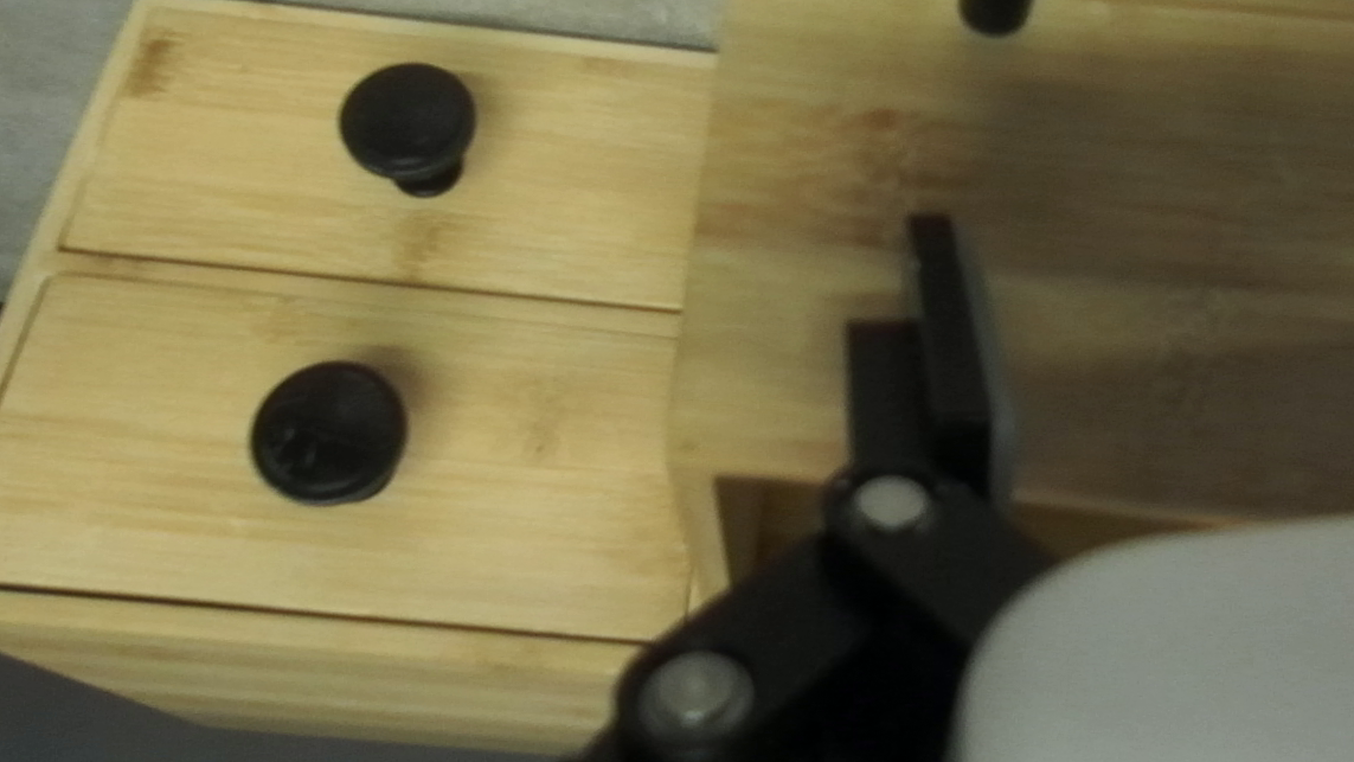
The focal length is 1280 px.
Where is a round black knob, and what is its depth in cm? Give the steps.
Position in the image: (408, 110)
Edges: (350, 93), (464, 150)
Span in the image = sqrt((464 - 350)^2 + (150 - 93)^2) = 127 px
Real span ≈ 2.9 cm
Depth = focal length * real span / span in the image = 1280 * 2.9 / 127 = 29.2 cm
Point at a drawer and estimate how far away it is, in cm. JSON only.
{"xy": [225, 181], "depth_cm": 31.0}
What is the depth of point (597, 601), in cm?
27.3
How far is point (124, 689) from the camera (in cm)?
35.0
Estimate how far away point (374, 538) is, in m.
0.273
